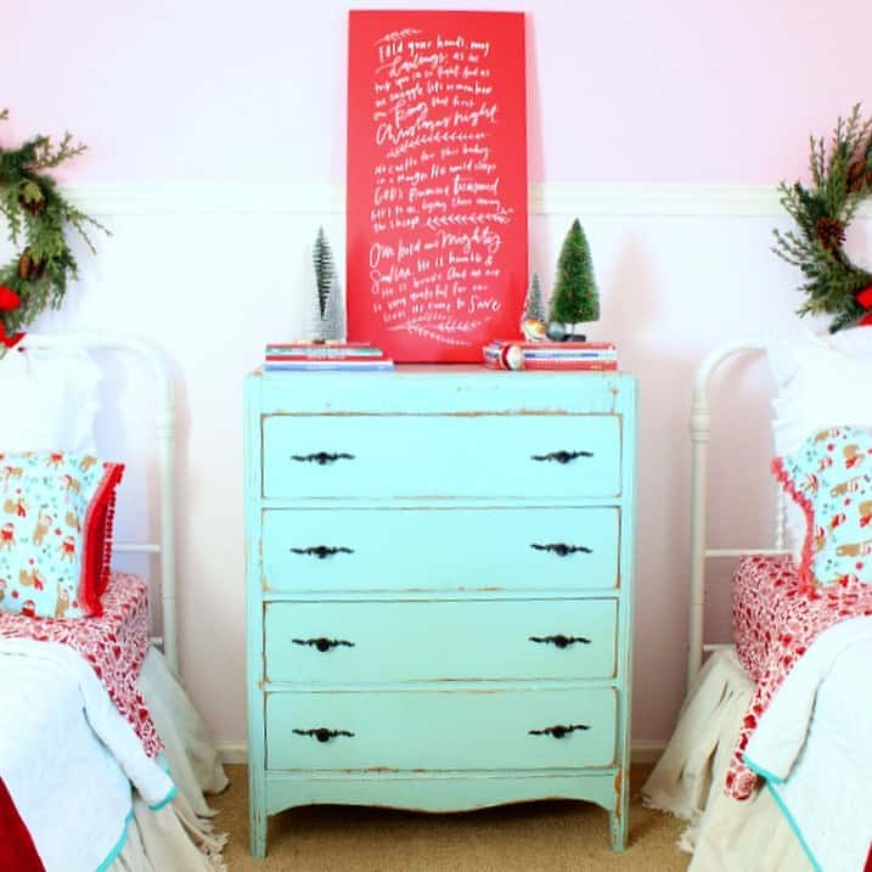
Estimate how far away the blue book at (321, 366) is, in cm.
220.6
